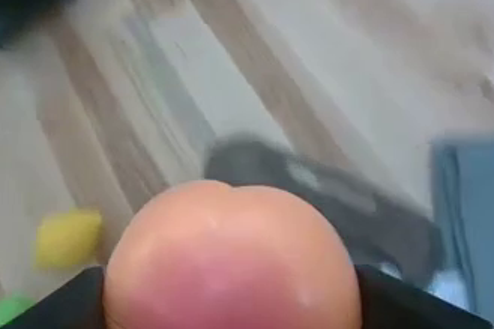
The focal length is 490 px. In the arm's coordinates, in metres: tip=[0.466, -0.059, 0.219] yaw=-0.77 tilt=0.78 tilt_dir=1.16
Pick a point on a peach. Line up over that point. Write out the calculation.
Peach: pixel (228, 322)
Where the gripper would land: (228, 282)
Error right in the picture ≈ 0.005 m
Error up in the picture ≈ -0.011 m
Picture right, in the arm's axes = (cos(yaw), sin(yaw)) = (cos(-0.77), sin(-0.77)) = (0.718, -0.696)
Picture up, in the arm's axes = (-sin(yaw), cos(yaw)) = (0.696, 0.718)
Move = error right × picture right + error up × picture up = 0.005 × (0.718, -0.696) + (-0.011) × (0.696, 0.718) = (-0.004, -0.011) m
New position = tip + move = (0.466, -0.059) + (-0.004, -0.011) = (0.462, -0.070) m
Length of the move = √((-0.004)² + (-0.011)²) = 0.012 m
Lined up before moving (within 0.02 m)? 0.012 < 0.02, so yes
